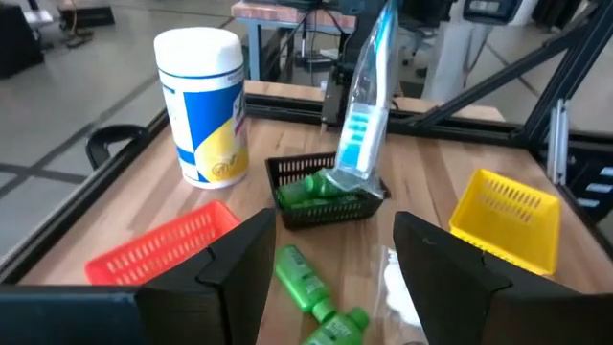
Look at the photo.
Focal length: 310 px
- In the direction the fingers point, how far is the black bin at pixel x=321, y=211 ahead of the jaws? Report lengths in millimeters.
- approx. 267 millimeters
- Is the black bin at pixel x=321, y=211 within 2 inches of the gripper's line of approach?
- no
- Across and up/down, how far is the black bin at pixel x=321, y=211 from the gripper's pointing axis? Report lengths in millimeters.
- 5 millimeters to the right, 127 millimeters down
